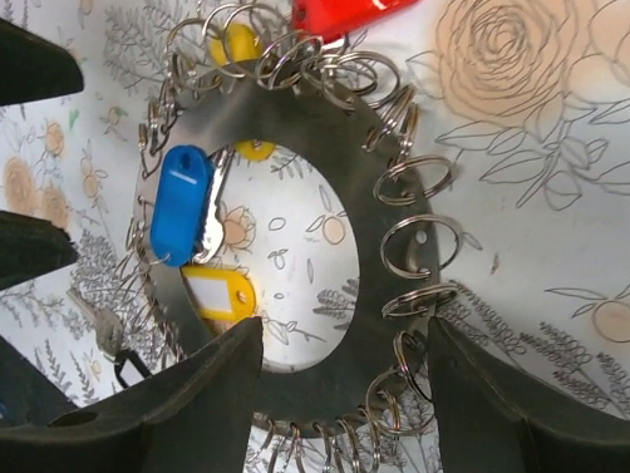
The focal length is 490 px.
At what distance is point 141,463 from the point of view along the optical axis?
63mm

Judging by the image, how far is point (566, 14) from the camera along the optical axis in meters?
0.118

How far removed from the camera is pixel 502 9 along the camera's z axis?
0.127 m

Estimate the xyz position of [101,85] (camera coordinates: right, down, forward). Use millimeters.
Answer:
(-99, -70, 240)

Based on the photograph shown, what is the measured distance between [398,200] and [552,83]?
0.172 feet

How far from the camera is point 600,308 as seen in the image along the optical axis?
0.120 metres

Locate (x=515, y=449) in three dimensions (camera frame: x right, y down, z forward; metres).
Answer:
(0.028, 0.030, 0.066)

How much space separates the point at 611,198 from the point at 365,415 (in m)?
0.102

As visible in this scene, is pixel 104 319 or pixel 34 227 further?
pixel 104 319

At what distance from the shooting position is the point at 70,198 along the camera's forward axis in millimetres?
271

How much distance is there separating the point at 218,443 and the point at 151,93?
0.166 m

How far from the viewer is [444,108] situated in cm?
13.9

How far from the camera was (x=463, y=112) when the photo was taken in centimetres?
13.6

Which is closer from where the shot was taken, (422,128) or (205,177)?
(422,128)

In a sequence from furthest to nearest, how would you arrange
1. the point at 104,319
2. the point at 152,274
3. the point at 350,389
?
the point at 104,319, the point at 152,274, the point at 350,389

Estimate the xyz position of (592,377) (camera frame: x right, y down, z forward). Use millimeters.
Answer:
(73, 37, 123)

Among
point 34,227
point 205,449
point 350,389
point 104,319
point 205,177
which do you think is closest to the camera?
point 205,449

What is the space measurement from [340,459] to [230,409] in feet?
0.298

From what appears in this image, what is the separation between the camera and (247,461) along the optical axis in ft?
0.697

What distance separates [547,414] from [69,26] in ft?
0.875

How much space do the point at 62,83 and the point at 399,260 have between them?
0.129 meters

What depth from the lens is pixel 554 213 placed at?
12.4 centimetres

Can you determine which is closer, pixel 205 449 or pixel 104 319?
pixel 205 449
